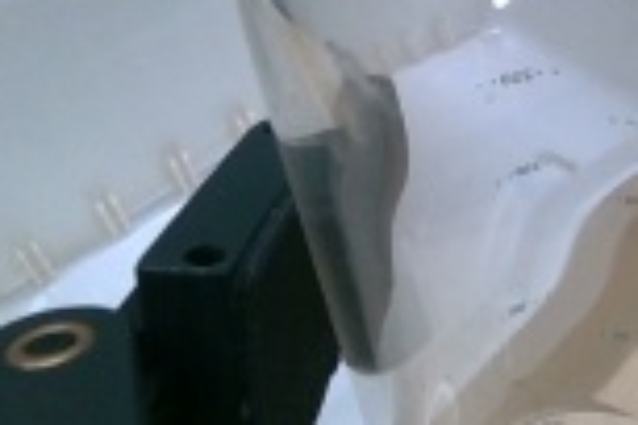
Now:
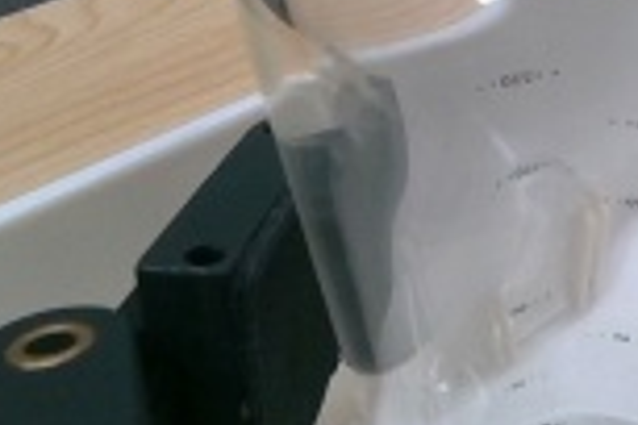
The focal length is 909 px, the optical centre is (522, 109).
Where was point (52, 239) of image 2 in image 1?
out of view
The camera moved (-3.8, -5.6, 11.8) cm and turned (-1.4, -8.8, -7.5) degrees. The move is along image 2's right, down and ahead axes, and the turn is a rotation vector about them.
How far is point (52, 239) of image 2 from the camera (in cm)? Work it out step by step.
In image 1: out of view, so can't triangulate
Depth by eye ≈ 12.4 cm
